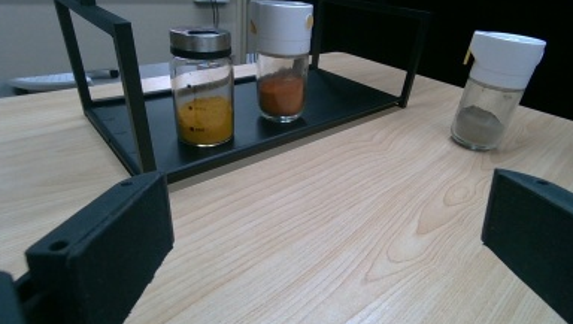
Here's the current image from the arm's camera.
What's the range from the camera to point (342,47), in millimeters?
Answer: 1217 millimeters.
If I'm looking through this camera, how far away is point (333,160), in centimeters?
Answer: 37.8 centimeters.
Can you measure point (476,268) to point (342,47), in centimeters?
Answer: 110.1 centimeters.
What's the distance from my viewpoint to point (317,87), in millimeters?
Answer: 602 millimeters.
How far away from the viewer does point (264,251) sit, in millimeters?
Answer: 245 millimeters.
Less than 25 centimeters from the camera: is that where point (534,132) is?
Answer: No.
